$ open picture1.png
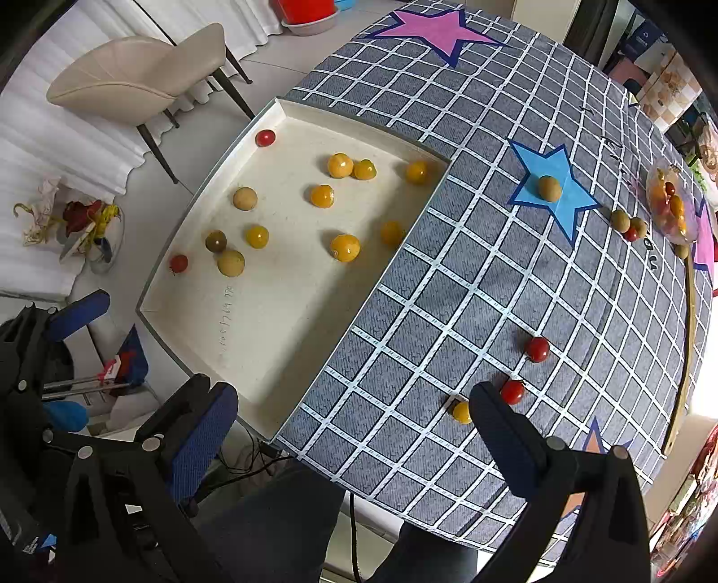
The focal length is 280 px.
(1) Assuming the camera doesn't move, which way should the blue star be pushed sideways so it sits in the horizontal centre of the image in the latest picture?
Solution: Left.
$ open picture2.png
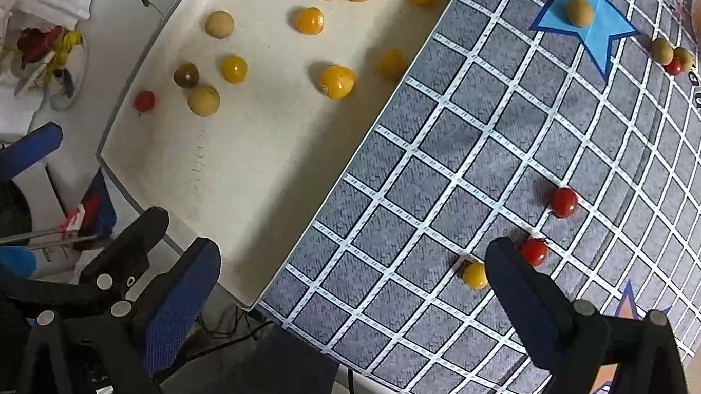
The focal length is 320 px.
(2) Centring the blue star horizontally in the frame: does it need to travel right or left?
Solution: Left.
